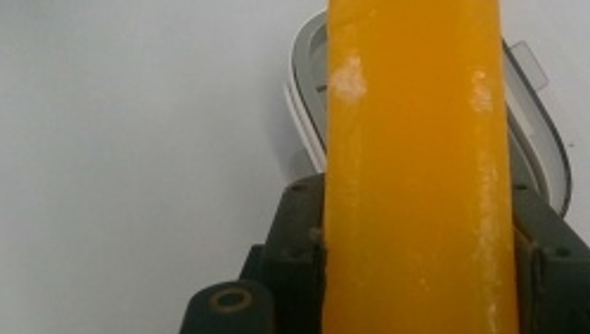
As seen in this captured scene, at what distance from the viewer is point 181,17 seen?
10.97 inches

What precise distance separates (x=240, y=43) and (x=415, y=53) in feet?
0.64

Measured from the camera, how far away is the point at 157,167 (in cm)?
25.4

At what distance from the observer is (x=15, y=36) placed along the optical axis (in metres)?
0.28

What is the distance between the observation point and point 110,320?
234 millimetres

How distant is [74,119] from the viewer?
0.27m

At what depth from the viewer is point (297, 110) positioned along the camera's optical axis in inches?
7.90

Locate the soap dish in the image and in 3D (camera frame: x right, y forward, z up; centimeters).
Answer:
(539, 126), at (8.8, 17.6, 1.5)

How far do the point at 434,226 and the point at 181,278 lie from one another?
0.18 meters

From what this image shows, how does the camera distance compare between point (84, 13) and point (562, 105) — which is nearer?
point (562, 105)

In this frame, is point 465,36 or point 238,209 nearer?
point 465,36

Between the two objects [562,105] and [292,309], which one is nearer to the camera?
[292,309]

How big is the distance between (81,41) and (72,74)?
0.75 inches

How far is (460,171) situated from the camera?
0.08 m

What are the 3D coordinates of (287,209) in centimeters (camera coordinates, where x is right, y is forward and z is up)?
(-0.1, 9.4, -0.8)

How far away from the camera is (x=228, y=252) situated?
0.24 metres

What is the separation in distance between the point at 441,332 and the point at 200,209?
18.3 centimetres

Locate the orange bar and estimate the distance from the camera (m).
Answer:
(413, 197), 0.080 m

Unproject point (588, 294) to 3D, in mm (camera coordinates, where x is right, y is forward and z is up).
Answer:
(42, 69, -19)
